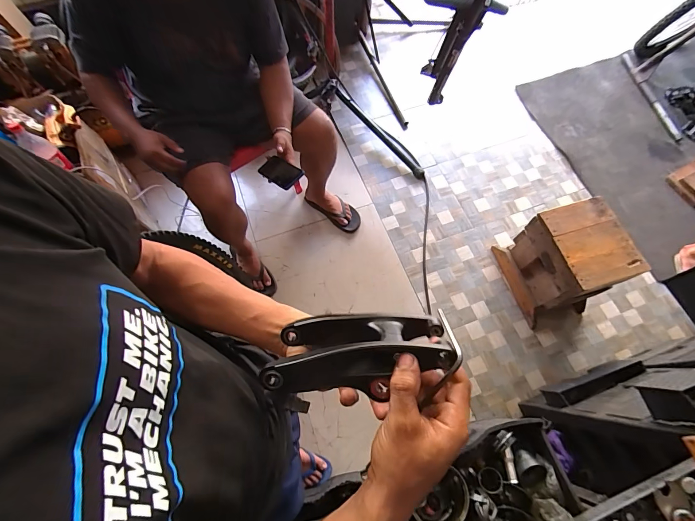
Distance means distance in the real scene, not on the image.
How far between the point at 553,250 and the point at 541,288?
9.75 inches

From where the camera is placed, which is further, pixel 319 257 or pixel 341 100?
pixel 341 100

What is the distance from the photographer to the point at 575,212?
47.39 inches

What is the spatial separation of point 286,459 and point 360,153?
1538 millimetres

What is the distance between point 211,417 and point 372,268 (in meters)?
1.189

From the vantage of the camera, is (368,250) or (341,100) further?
(341,100)

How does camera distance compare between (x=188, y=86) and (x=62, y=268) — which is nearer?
(x=62, y=268)

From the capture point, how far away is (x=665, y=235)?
160.2 cm

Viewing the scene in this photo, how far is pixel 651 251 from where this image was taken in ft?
5.238

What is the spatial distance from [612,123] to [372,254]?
145.2 cm

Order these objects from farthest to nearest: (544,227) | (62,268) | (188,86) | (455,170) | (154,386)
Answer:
(455,170)
(544,227)
(188,86)
(154,386)
(62,268)

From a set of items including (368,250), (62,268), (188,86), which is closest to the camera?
(62,268)

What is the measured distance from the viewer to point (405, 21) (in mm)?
2138

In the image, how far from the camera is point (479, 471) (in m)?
0.616

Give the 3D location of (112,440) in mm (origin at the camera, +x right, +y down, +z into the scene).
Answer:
(-148, 113, 215)

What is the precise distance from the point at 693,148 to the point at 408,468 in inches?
94.75

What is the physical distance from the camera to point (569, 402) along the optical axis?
3.679ft

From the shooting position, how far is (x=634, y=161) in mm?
1694

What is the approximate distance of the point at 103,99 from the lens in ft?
3.023

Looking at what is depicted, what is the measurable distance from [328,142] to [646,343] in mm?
1537

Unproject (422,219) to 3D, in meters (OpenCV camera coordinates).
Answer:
(0.362, -0.200, 1.647)

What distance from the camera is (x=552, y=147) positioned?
1772mm

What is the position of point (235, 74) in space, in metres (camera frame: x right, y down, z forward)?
(-0.345, -0.571, 1.050)
